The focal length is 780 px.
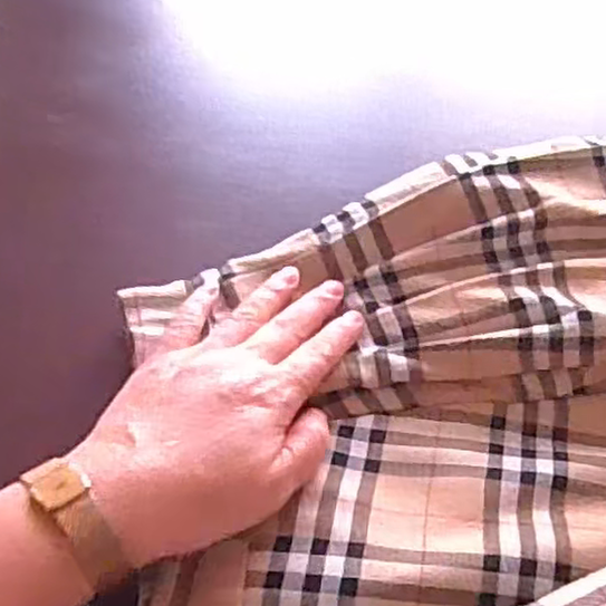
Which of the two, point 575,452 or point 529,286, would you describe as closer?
point 575,452

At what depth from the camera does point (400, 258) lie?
0.432 meters

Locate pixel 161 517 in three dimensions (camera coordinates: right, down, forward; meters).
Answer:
(-0.051, 0.083, 0.309)

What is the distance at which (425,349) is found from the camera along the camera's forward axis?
39.2 cm

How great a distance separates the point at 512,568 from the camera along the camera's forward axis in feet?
1.037

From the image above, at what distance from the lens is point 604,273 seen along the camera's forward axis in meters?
0.415

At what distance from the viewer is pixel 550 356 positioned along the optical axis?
0.381 m

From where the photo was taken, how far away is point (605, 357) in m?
0.380

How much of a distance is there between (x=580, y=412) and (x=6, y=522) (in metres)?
0.258

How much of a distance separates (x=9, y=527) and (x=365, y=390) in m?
0.168

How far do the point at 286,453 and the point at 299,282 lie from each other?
0.392 ft

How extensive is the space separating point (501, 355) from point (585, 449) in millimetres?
63

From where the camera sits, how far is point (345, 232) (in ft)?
1.457

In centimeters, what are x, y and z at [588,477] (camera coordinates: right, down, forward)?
(13.8, 8.5, 35.3)

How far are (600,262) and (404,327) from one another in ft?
0.397

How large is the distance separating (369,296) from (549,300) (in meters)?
0.098

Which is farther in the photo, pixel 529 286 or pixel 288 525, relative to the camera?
pixel 529 286

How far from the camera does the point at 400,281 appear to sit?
1.400 ft

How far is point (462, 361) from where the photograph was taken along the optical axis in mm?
387

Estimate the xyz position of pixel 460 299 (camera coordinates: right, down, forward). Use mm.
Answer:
(85, -1, 404)
